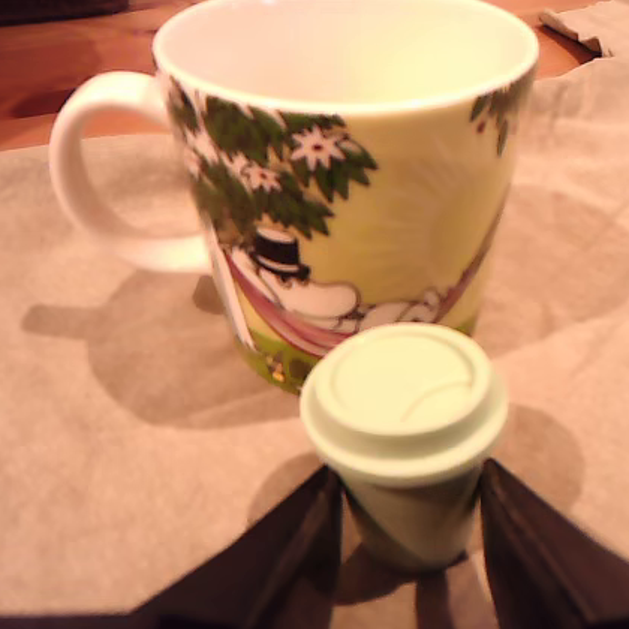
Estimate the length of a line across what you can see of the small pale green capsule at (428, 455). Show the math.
True span ≈ 4.5 cm
Edges: (364, 331), (469, 535)
Span in the image = √((469 − 364)² + (535 − 331)²) = 229 px
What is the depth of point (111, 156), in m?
0.236
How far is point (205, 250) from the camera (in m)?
0.178
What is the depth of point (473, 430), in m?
0.108
